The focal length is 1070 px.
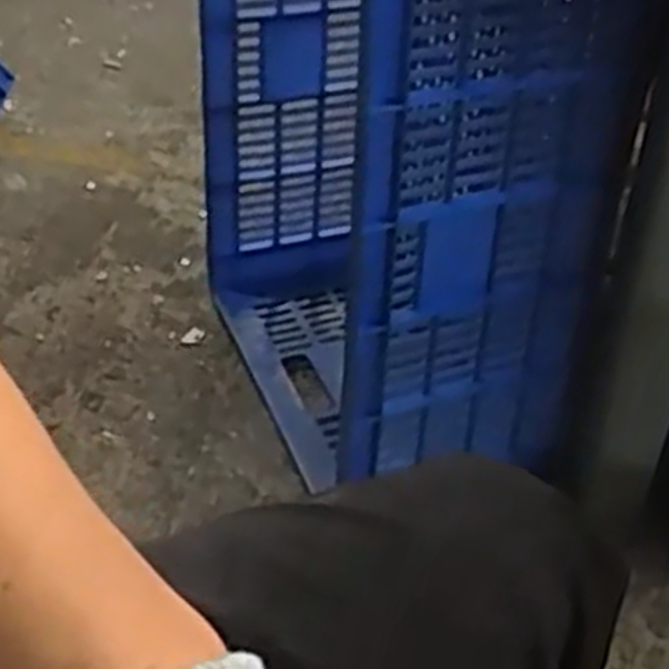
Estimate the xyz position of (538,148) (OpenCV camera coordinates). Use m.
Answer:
(0.158, -0.145, 0.826)

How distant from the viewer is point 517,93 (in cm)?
77.9

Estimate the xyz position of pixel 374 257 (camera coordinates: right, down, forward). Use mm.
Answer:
(30, -59, 823)

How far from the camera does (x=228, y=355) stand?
1.237 meters

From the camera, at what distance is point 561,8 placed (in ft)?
2.438

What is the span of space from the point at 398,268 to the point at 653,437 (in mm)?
303

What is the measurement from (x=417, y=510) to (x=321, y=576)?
0.161ft

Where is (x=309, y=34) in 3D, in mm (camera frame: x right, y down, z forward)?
(-27, -325, 1139)

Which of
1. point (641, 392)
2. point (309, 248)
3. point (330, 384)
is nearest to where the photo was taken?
point (641, 392)

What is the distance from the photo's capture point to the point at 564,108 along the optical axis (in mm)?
815

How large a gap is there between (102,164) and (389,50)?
0.953 meters

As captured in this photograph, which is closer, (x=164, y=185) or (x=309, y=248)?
(x=309, y=248)

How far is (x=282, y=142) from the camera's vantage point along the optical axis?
1.219 m

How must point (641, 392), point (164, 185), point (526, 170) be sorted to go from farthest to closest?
1. point (164, 185)
2. point (641, 392)
3. point (526, 170)

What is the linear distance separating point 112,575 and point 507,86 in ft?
1.867

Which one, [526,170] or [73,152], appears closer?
[526,170]

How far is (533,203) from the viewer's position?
86.2cm

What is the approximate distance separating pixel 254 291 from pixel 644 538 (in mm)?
516

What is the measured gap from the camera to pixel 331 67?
3.800 feet

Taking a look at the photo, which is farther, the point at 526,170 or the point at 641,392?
the point at 641,392

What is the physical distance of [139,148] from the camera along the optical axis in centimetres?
162.2

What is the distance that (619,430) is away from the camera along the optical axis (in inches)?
38.94

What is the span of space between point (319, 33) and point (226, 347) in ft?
1.220
